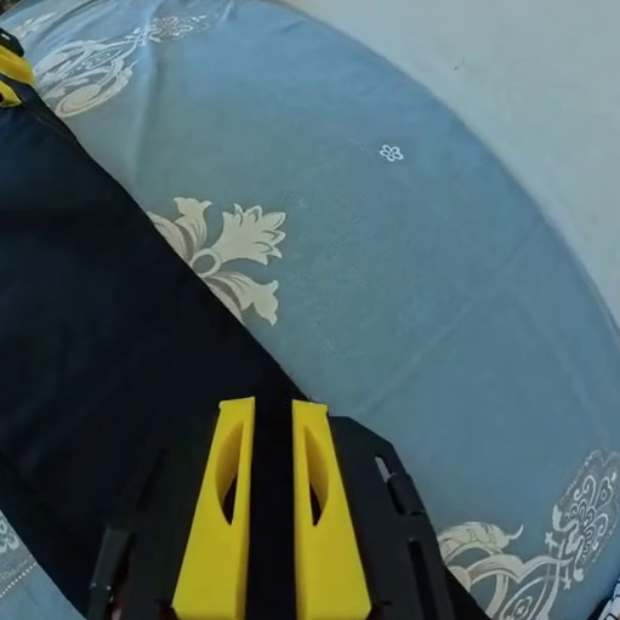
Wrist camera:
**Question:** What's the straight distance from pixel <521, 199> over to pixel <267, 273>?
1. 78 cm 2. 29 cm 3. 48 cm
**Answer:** 2. 29 cm

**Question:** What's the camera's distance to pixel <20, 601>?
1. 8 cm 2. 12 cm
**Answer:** 2. 12 cm

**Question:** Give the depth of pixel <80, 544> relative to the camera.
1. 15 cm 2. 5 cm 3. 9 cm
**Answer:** 1. 15 cm

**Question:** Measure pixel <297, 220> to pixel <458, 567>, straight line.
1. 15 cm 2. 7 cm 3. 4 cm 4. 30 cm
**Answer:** 4. 30 cm

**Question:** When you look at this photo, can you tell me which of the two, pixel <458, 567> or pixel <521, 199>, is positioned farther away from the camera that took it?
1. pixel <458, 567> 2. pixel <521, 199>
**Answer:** 2. pixel <521, 199>

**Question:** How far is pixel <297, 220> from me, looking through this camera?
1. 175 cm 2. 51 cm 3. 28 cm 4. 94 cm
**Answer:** 3. 28 cm

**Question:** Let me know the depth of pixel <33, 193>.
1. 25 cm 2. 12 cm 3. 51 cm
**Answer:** 1. 25 cm

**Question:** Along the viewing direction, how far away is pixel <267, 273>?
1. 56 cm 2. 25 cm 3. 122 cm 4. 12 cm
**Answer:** 2. 25 cm

